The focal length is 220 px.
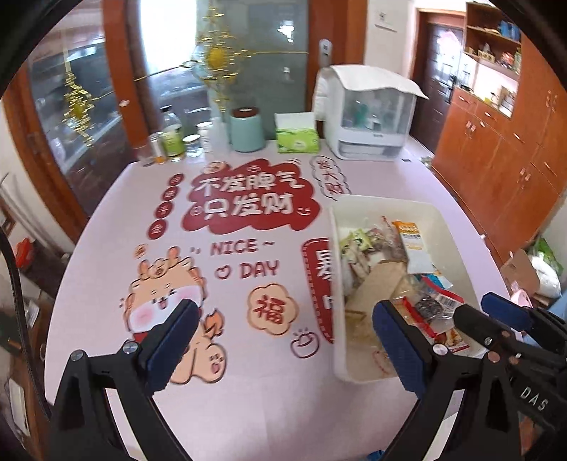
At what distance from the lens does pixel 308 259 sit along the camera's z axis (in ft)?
1.313

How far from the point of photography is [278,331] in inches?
12.20

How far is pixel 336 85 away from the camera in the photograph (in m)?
0.495

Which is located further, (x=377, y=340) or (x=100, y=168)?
(x=100, y=168)

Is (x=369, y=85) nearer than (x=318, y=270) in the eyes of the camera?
No

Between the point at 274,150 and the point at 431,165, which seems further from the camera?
the point at 431,165

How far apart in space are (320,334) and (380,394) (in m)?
0.139

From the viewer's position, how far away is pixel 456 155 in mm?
1518

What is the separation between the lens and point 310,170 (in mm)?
600

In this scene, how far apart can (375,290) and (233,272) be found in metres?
0.240

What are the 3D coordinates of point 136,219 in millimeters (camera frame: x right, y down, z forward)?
(-381, -33, 480)

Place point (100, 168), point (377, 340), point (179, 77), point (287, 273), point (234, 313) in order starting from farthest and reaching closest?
1. point (100, 168)
2. point (179, 77)
3. point (287, 273)
4. point (234, 313)
5. point (377, 340)

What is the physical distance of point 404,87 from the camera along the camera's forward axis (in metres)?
0.456

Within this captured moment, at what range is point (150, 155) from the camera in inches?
25.43

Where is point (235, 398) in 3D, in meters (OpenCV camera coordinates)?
(-0.067, 0.234, 0.237)

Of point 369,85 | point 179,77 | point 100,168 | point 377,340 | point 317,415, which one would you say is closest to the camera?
point 317,415

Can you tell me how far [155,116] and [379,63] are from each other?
807mm

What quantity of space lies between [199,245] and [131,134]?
1.943 feet

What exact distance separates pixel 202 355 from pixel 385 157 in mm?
732

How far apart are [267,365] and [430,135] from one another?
3235 millimetres

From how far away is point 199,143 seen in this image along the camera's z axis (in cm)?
66.7

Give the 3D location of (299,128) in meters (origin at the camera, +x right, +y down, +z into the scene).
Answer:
(0.052, -0.323, 0.643)

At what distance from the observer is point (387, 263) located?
0.319 metres
